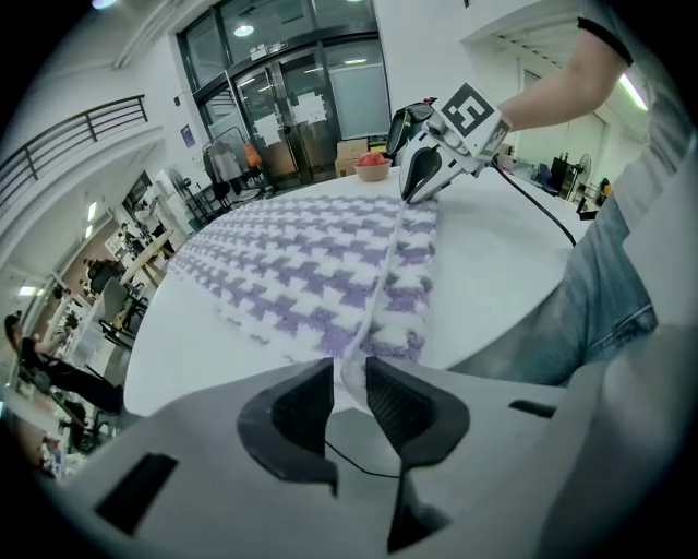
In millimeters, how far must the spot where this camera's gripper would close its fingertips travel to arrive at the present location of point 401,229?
180

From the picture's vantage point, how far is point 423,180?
0.768ft

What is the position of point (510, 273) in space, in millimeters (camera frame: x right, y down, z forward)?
(201, -8, 172)

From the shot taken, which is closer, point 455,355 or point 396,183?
point 455,355

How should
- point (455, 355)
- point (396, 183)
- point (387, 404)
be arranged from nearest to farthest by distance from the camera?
point (387, 404) < point (455, 355) < point (396, 183)

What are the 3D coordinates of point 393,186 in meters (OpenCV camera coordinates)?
(0.096, -0.240, 0.393)

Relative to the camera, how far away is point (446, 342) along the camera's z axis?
137 mm

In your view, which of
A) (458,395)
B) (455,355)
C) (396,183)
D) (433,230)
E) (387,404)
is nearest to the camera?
(458,395)

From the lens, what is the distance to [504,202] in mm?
298

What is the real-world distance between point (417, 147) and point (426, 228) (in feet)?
0.449

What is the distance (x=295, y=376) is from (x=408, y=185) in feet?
0.991

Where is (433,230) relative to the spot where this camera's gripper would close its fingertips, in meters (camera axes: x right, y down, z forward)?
(0.100, -0.121, 0.105)

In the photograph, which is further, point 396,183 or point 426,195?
point 396,183

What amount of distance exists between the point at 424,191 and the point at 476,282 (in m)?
0.161

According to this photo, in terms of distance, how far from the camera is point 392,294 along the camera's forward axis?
0.155 meters

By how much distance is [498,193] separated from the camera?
0.330 m

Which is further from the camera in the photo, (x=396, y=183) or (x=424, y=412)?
(x=396, y=183)

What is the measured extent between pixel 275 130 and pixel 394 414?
6746 mm

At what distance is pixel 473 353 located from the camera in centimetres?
12.8

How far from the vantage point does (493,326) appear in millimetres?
135

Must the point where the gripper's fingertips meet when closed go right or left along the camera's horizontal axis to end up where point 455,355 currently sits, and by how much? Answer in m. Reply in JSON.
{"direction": "right", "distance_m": 0.080}

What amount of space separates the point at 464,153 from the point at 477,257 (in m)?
0.143

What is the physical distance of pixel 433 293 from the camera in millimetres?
173

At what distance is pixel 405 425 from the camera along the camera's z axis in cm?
6.7

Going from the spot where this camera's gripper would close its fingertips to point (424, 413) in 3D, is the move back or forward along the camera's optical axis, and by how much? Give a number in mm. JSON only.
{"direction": "back", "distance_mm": 53}

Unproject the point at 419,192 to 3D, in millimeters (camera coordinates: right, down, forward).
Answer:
(104, -142, 246)

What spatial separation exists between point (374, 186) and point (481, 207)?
26.5 centimetres
